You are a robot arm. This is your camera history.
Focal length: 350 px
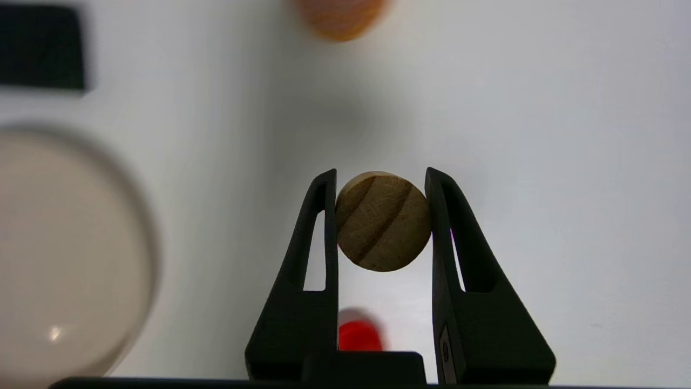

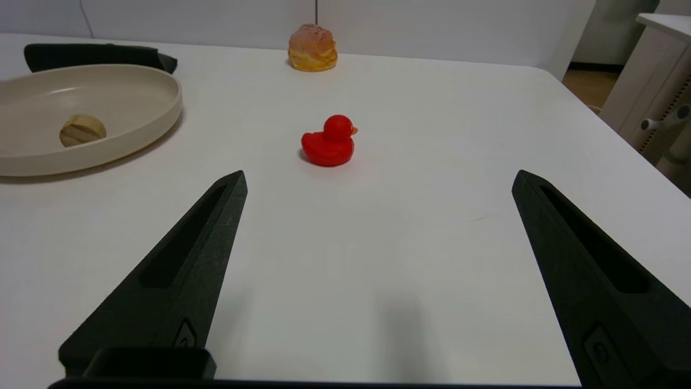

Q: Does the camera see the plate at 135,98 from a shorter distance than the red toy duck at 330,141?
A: No
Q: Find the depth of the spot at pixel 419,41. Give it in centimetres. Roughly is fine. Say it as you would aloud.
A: Sixty centimetres
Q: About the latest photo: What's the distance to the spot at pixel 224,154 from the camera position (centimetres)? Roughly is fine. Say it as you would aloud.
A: Thirty-five centimetres
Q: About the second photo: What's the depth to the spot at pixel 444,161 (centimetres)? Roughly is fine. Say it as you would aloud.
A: Thirty-six centimetres
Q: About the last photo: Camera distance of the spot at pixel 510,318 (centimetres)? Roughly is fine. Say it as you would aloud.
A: Twenty-two centimetres
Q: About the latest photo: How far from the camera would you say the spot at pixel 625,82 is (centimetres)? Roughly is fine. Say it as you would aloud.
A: One hundred thirty-seven centimetres
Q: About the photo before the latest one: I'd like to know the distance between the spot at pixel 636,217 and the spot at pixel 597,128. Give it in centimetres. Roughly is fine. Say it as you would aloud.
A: Eight centimetres
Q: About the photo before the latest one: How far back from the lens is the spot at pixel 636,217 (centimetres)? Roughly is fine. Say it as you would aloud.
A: Twenty-nine centimetres
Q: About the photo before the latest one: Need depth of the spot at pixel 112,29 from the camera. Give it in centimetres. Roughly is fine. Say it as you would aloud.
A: Twenty-nine centimetres
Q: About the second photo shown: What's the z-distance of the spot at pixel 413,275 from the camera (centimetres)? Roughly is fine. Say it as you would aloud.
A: Twenty-four centimetres
